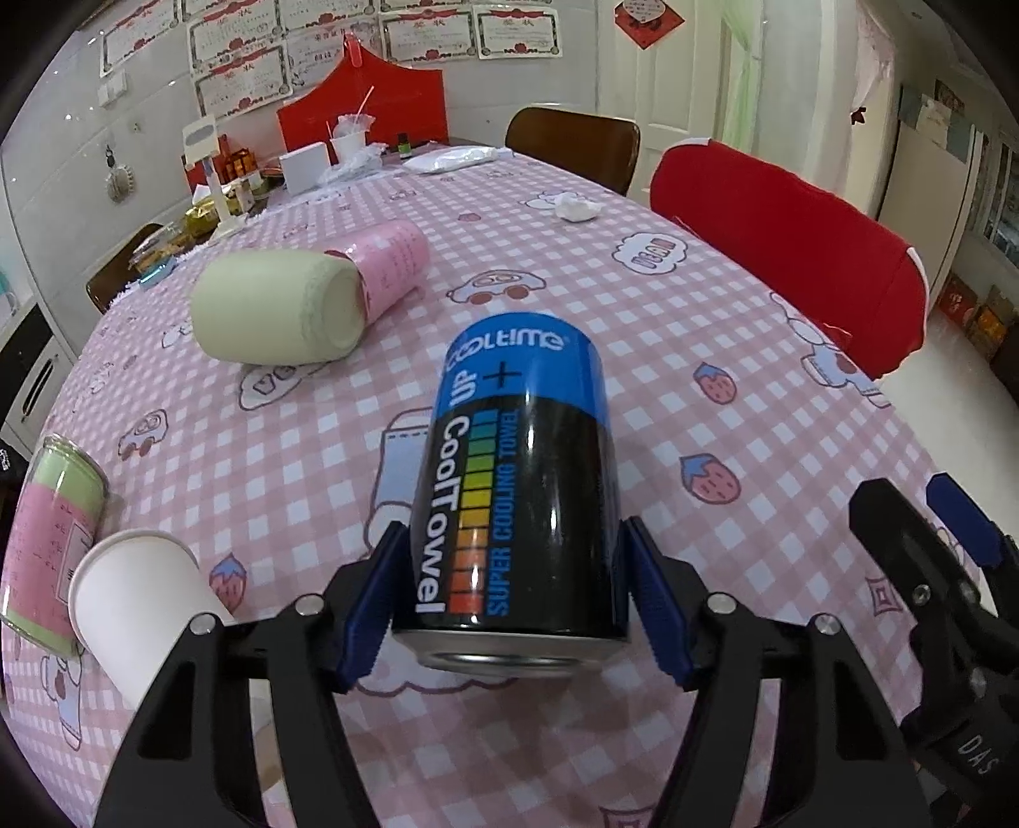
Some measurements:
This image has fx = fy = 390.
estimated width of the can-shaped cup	0.056 m
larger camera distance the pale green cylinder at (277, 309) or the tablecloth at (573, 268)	The tablecloth
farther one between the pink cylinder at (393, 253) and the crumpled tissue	The crumpled tissue
